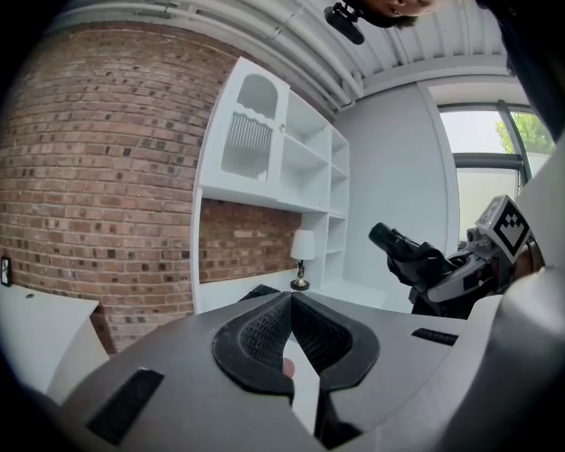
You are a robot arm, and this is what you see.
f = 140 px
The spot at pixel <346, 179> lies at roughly 99.8 cm from the camera.
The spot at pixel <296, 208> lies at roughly 76.9 cm from the camera.
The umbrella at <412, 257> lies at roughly 14.1 cm from the camera.
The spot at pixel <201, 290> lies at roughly 58.5 cm from the camera.
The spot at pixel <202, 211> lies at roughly 64.9 cm from the camera.
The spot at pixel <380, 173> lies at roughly 102.5 cm from the camera.
